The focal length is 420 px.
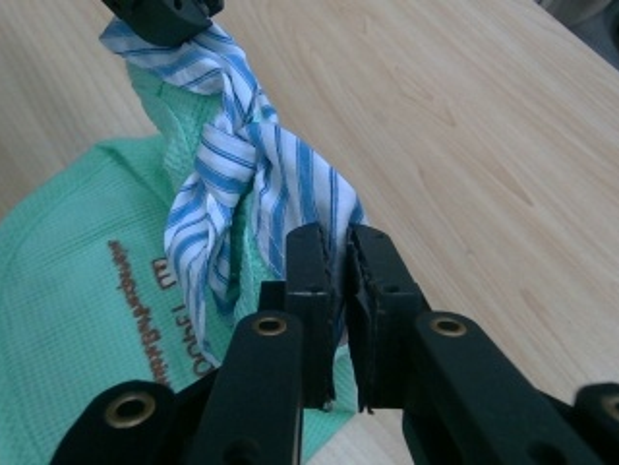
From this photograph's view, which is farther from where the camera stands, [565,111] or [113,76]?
[565,111]

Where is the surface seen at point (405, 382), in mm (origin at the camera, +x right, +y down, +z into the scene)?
(17, 26, 74)

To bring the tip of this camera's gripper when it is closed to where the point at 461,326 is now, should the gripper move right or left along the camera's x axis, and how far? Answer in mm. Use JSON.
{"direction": "right", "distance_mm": 18}

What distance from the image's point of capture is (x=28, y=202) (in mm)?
200

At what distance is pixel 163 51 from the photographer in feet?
0.404

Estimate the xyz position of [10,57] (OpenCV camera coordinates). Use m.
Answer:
(-0.175, -0.103, 0.240)

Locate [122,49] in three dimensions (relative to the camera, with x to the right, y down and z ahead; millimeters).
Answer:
(-61, -60, 135)

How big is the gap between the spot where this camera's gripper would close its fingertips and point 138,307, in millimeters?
113

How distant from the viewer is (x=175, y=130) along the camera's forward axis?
0.137 metres

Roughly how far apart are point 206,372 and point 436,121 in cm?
21.6

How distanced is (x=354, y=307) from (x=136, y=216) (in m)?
0.156

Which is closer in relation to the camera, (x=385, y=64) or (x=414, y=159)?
(x=414, y=159)

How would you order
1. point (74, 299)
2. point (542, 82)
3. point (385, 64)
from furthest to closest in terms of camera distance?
point (542, 82), point (385, 64), point (74, 299)

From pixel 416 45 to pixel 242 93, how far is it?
0.253 m

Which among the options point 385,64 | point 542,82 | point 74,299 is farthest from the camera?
point 542,82

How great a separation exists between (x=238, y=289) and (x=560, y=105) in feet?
1.037

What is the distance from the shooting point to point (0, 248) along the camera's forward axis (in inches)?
7.36

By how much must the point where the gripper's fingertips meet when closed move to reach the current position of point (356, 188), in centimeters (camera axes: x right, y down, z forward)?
(2.1, -3.2, 13.3)

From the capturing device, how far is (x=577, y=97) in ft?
1.080

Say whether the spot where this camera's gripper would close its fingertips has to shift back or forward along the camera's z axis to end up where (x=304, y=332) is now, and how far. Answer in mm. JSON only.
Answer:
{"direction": "back", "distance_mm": 40}

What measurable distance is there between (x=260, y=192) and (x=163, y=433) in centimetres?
6.0

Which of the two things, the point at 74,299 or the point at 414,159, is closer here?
the point at 74,299

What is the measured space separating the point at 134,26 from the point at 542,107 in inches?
11.91

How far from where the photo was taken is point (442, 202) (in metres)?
0.254

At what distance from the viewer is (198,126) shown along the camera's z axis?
131 mm

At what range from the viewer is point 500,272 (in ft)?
0.782

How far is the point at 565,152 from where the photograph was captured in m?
0.297
